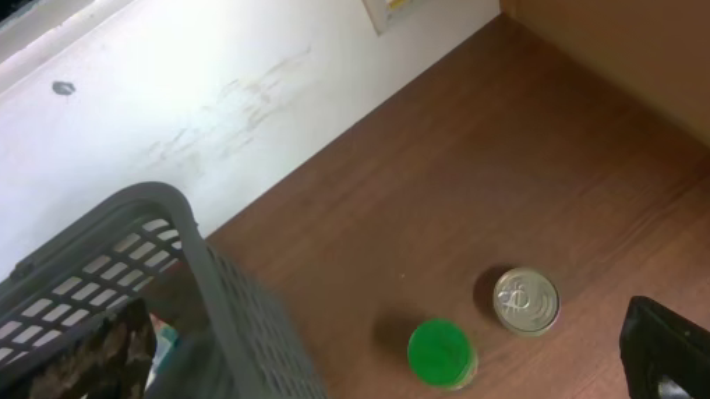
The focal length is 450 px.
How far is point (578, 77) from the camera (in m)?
0.691
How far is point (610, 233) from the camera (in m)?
0.565
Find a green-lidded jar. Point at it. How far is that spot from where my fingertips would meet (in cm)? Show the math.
Where the fingertips would meet: pixel (389, 320), depth ~ 9.5 cm
Green-lidded jar: pixel (442, 357), depth ~ 47.1 cm
Ahead = object depth - fingertip depth = 47.1 - 9.5 = 37.6 cm
Right of the fingertips ~ 5.5 cm
Down from the fingertips ~ 17.7 cm
Total distance = sqrt(ahead**2 + right**2 + down**2) = sqrt(37.6**2 + 5.5**2 + 17.7**2) = 41.9 cm
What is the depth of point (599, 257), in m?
0.555
